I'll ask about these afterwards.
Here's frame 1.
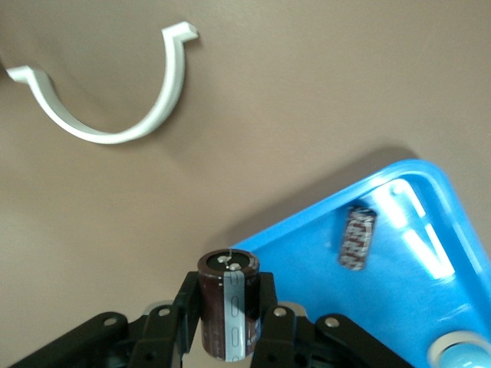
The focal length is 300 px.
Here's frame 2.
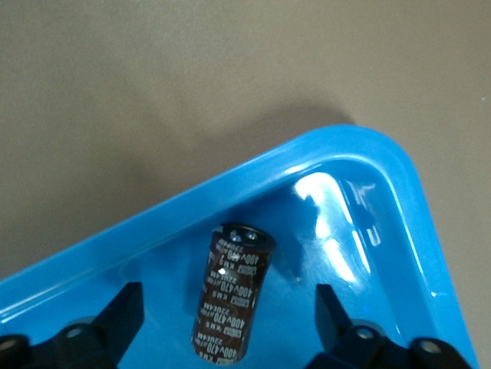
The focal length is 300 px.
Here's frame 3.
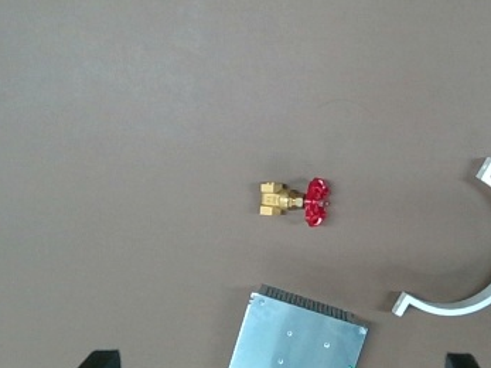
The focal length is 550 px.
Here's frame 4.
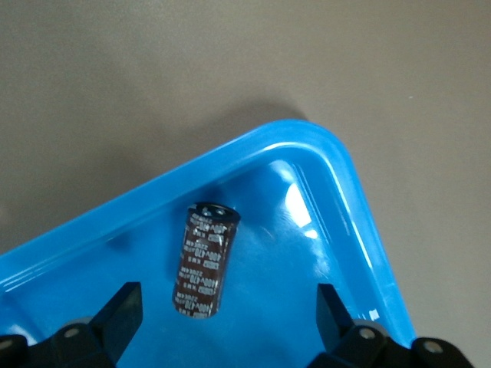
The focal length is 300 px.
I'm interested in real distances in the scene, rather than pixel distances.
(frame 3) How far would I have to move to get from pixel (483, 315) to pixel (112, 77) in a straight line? 49.4 cm
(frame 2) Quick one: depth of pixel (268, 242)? 13.8 cm
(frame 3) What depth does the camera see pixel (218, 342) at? 64.3 cm
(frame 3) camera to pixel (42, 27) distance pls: 63.9 cm
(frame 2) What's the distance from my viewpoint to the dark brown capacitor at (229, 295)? 13.1 cm
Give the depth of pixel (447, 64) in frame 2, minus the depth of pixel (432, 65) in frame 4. -3.4 cm
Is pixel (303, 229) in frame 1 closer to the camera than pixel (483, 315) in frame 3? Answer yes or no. Yes
